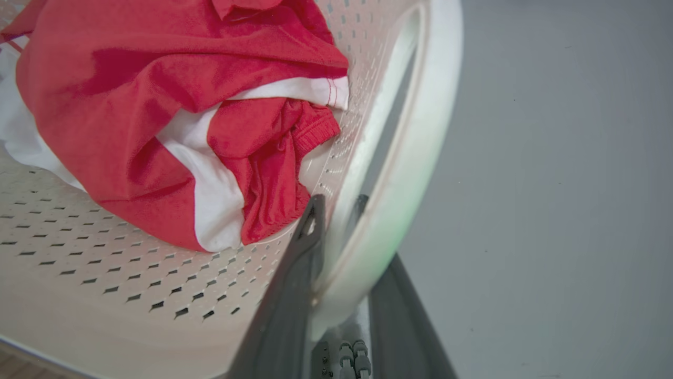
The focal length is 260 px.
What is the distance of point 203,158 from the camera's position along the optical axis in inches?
6.81

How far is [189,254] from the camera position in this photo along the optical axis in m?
0.175

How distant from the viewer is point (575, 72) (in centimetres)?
47.5

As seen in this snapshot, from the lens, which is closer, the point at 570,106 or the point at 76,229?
the point at 76,229

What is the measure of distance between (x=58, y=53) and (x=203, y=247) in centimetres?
14.1

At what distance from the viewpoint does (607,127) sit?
0.478m

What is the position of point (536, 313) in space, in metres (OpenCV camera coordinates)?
(0.398, 0.251, 0.487)

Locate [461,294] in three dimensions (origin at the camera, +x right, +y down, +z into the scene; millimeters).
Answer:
(240, 204, 479)

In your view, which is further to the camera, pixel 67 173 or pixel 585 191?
pixel 585 191

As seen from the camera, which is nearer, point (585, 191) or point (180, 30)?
point (180, 30)

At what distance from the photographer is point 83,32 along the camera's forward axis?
0.475 feet

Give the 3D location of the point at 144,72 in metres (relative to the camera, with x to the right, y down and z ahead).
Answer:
(-0.112, -0.068, 0.150)

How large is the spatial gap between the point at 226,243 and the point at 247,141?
73 millimetres

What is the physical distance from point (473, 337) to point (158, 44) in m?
0.622

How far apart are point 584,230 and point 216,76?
666 millimetres

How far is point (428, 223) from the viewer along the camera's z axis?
18.02 inches

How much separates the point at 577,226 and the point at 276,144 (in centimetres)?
60.1

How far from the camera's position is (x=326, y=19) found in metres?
0.201

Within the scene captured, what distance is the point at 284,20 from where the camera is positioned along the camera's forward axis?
0.613ft

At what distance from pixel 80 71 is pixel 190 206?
10.1 cm

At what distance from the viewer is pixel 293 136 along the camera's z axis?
7.71 inches
